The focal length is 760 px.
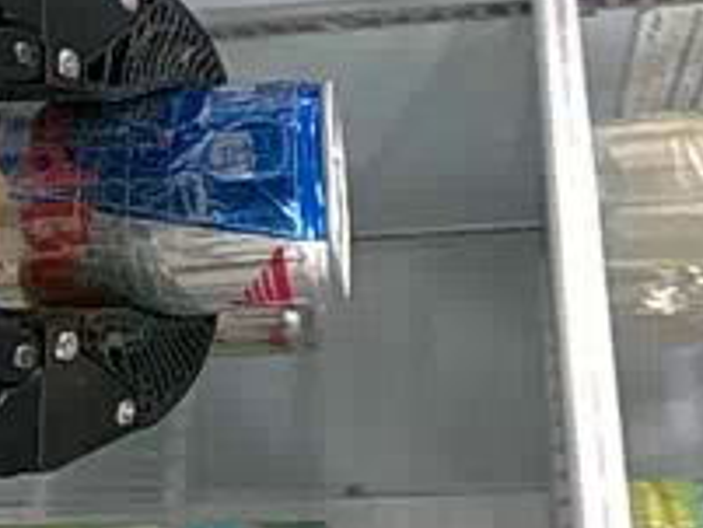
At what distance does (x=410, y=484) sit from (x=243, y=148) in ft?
1.540

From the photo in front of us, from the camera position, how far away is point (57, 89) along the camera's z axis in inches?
5.29

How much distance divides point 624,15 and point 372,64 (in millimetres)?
121

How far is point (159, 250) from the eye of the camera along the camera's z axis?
0.152 meters

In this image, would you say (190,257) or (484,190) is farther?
(484,190)

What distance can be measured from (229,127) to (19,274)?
51 millimetres

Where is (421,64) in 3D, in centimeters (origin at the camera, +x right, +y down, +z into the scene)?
(3.4, -9.7, 36.1)

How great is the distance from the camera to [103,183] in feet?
0.511

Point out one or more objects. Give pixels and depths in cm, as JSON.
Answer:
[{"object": "can", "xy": [218, 180], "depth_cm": 14.8}]

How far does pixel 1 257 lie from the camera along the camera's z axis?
0.162 meters

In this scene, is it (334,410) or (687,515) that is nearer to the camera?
(687,515)

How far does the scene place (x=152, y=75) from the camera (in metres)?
0.154

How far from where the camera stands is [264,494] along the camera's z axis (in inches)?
23.52

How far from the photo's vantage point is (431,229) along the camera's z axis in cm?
57.4

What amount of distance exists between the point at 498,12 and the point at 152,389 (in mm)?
231

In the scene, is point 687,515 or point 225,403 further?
point 225,403

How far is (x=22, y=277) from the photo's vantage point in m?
0.161

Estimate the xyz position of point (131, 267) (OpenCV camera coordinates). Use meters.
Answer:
(-0.042, 0.000, 0.155)
